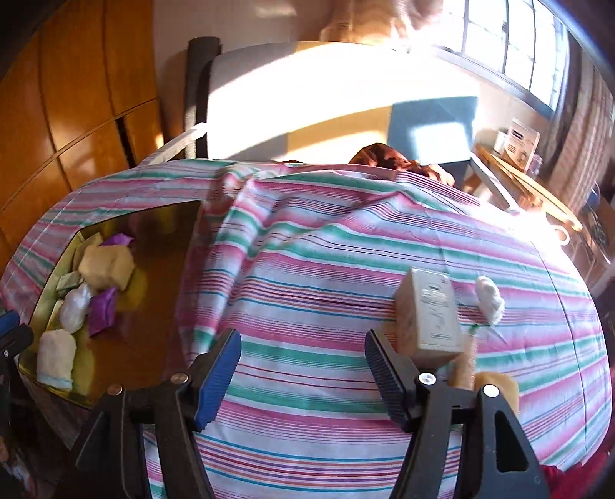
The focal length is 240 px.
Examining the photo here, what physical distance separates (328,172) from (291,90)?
61.7 cm

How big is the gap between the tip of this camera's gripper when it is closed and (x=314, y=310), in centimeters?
12.2

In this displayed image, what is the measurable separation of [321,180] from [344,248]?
14.8cm

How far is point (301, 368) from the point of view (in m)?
0.207

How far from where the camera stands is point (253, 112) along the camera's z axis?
2.608 feet

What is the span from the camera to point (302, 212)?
35.8 centimetres

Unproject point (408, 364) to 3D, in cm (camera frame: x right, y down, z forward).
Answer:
(4.2, 3.8, 8.2)

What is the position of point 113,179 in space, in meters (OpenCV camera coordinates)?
(-0.542, -0.257, 0.481)

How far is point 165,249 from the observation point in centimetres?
30.8

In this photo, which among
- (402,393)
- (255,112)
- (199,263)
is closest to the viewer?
(402,393)

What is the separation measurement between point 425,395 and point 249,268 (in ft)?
0.823

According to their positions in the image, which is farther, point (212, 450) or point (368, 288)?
point (368, 288)

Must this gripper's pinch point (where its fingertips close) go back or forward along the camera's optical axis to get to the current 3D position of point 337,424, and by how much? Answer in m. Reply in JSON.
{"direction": "forward", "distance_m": 0.043}

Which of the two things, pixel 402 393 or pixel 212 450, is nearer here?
pixel 402 393

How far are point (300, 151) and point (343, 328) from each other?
2.692ft

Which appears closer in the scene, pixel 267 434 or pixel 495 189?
pixel 267 434

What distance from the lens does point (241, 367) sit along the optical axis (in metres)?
0.202

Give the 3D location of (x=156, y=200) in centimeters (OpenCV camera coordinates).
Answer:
(-29.6, -13.7, 40.0)

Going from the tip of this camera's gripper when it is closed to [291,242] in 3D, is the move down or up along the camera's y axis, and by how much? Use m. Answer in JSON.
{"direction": "up", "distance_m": 0.070}

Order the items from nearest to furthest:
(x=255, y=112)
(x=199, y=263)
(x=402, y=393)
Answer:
(x=402, y=393), (x=199, y=263), (x=255, y=112)

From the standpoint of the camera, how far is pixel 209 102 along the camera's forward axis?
30.91 inches

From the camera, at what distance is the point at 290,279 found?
276 mm

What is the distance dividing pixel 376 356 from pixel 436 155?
953 mm

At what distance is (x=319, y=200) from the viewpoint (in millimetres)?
383

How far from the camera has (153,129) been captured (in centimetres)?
99.3

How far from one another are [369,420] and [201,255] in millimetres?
256

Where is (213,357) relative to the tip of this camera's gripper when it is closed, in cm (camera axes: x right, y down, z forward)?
(-3.8, 0.1, -4.1)
